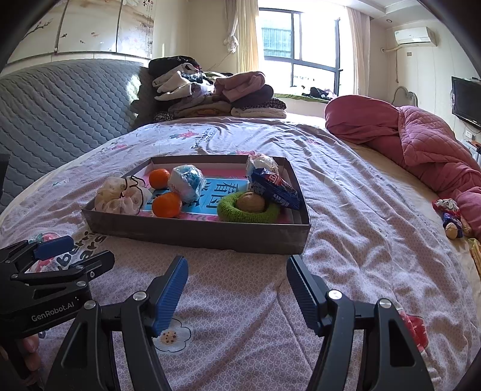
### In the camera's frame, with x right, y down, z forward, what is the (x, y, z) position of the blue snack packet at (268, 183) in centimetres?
(3.3, -3.0, 20.8)

